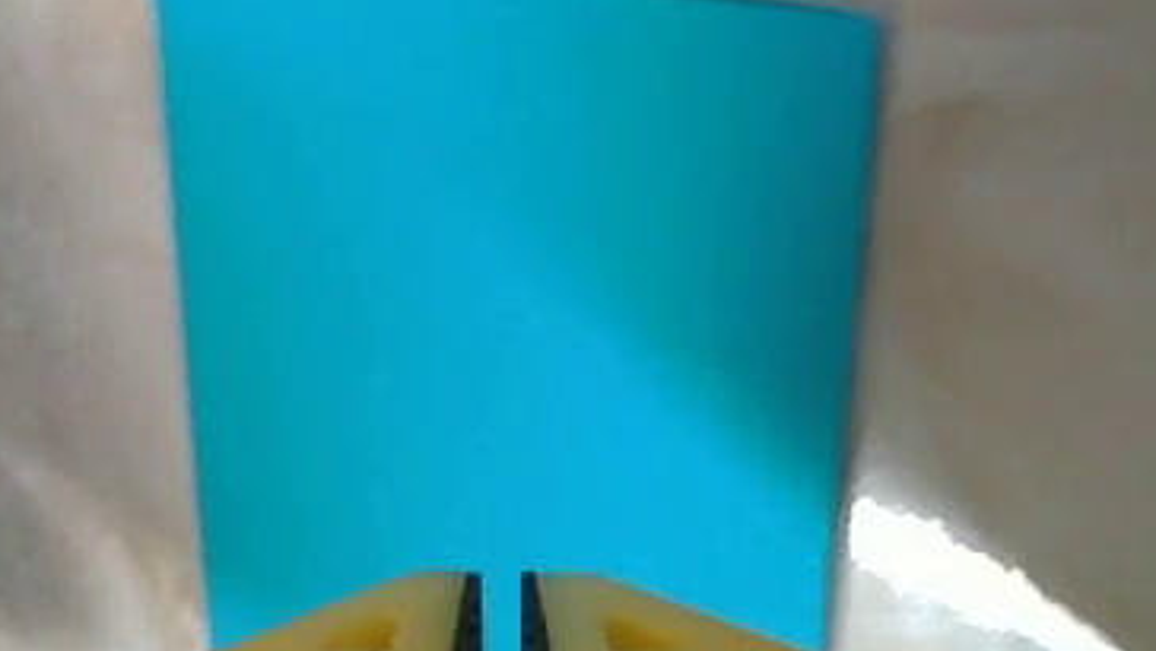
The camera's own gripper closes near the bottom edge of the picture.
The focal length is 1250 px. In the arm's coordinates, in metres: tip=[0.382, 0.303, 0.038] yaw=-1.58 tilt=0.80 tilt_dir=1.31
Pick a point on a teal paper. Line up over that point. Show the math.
Teal paper: at (519, 227)
Where the gripper would land: (712, 498)
Offset right in the picture ≈ -0.023 m
Offset up in the picture ≈ 0.020 m
Picture right, in the arm's axes = (cos(yaw), sin(yaw)) = (cos(-1.58), sin(-1.58)) = (-0.009, -1.000)
Picture up, in the arm's axes = (-sin(yaw), cos(yaw)) = (1.000, -0.009)
Move = offset right × picture right + offset up × picture up = -0.023 × (-0.009, -1.000) + 0.020 × (1.000, -0.009) = (0.020, 0.023) m
New position = tip + move = (0.382, 0.303) + (0.020, 0.023) = (0.402, 0.326) m
Distance to move = √(0.020² + 0.023²) = 0.030 m
Lined up already (within 0.02 m)? 0.030 ≥ 0.02, so no
